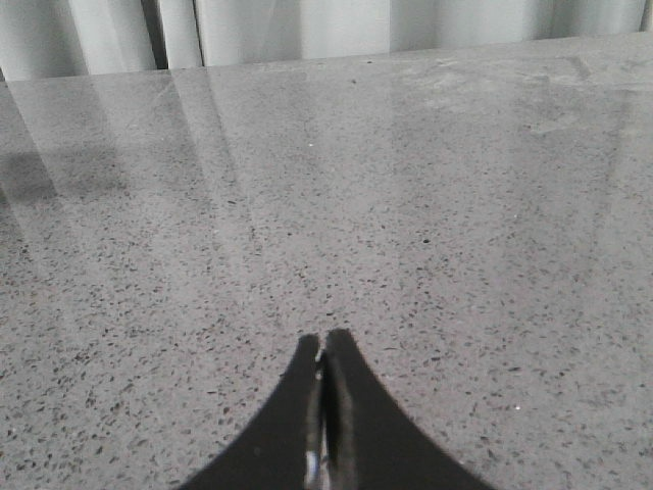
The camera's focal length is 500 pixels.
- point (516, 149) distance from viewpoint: 35 centimetres
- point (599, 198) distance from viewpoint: 28 centimetres
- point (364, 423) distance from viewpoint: 8 centimetres
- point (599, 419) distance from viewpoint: 17 centimetres
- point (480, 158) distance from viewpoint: 34 centimetres
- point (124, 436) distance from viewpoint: 18 centimetres
